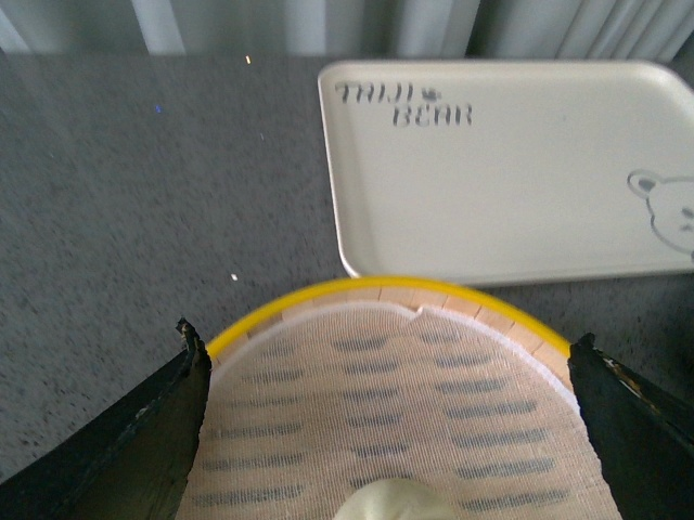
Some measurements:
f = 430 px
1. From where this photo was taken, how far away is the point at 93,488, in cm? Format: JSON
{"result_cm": 6}
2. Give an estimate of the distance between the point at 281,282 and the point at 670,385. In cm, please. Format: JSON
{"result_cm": 25}
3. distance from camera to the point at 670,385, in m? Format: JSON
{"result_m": 0.26}
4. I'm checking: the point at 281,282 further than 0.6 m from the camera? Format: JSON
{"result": false}
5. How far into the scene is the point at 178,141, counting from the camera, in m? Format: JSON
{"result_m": 0.37}
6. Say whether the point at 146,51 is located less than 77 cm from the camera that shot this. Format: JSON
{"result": true}
